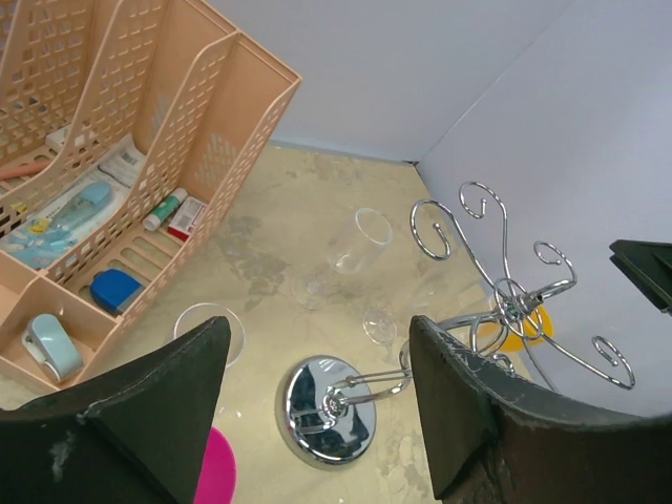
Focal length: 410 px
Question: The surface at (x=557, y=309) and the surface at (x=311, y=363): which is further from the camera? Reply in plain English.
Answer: Probably the surface at (x=557, y=309).

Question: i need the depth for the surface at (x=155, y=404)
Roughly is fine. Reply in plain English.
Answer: That's 9 centimetres.

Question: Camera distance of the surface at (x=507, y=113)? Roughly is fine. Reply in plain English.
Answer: About 91 centimetres.

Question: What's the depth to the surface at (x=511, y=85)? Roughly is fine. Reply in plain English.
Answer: 90 centimetres from the camera.

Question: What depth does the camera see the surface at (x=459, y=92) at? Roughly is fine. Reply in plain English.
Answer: The camera is 92 centimetres from the surface at (x=459, y=92).

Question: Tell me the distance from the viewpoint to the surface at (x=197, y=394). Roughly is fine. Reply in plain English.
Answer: Somewhere near 11 centimetres.

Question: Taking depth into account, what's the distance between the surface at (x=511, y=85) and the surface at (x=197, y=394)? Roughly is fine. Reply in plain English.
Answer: It's about 99 centimetres.

